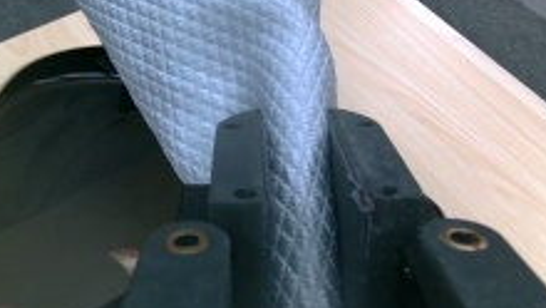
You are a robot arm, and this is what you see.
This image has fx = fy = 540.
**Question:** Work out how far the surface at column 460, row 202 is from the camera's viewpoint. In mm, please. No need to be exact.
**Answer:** Around 421mm

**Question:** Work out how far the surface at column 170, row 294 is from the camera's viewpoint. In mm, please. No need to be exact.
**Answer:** Around 62mm

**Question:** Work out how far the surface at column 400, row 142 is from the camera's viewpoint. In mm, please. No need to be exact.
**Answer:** Around 443mm

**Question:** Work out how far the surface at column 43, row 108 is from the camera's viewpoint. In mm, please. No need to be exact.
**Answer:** Around 406mm

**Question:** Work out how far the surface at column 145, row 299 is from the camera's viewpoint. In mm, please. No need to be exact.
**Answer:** Around 61mm

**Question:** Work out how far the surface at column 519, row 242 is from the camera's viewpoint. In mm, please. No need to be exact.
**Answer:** Around 410mm

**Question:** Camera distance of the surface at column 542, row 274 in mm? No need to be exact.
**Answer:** Around 399mm

